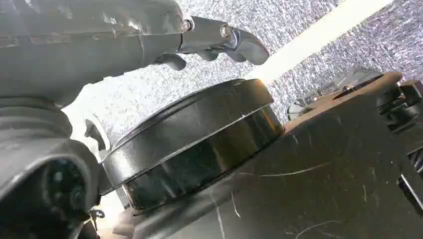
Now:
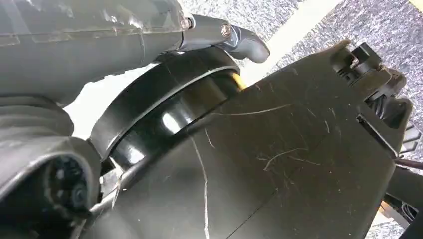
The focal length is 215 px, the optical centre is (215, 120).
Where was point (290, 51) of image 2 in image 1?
[319, 51]
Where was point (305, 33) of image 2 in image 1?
[339, 33]
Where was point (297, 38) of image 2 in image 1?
[329, 38]
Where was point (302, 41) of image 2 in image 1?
[334, 42]
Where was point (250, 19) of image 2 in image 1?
[282, 8]
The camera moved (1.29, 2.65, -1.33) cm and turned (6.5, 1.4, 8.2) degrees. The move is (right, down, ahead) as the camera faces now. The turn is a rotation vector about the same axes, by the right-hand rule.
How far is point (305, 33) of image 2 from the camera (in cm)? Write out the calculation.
In image 1: (339, 33)
Lens distortion: small
Without the rotation = (339, 33) rotated by (-6.5, -1.4, -8.2) degrees = (316, 46)
Parallax in y = 46 - 33 = 13 px
Pixels from centre = 46 - 120 = -74 px
Depth = (focal length * move down - pixels from centre * move ahead) / parallax = (215 * 2.65 - (-74) * (-1.33)) / 13 = (569.75 - 98.42) / 13 = 471.33 / 13 = 36.3 cm
